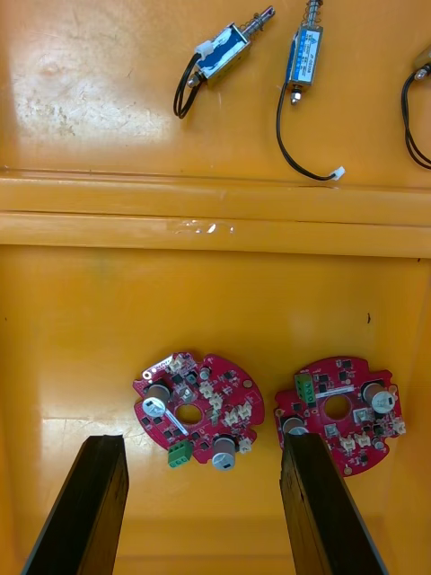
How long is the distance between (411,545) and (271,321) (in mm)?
207

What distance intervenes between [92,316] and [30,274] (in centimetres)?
4.9

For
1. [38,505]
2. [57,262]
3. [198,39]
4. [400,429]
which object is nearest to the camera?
[198,39]

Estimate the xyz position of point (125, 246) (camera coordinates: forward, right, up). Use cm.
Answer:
(16.5, -3.8, 1.5)

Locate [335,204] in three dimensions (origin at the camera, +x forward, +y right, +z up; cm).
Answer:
(16.4, 6.0, 3.5)

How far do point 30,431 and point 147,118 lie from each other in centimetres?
23.7

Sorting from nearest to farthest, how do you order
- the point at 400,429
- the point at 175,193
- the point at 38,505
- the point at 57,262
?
the point at 175,193 < the point at 57,262 < the point at 400,429 < the point at 38,505

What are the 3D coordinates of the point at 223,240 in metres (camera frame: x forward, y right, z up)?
(0.166, 0.008, 0.018)

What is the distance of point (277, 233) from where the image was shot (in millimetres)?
166

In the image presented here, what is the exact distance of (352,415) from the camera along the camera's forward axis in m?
0.26

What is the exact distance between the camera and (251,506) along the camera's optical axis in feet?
0.93

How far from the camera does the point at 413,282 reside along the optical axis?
24.2 centimetres

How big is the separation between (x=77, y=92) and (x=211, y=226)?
12.5cm

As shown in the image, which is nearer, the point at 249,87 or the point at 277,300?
the point at 249,87

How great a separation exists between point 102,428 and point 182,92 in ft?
0.78

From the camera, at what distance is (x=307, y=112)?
214 mm

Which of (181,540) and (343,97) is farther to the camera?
(181,540)

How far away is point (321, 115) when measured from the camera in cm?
21.4

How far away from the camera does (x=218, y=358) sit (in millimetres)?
237

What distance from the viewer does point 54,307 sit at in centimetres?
23.8

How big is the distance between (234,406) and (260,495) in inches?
3.80

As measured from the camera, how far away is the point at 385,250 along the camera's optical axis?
16.9 cm

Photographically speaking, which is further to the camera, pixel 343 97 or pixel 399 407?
pixel 399 407
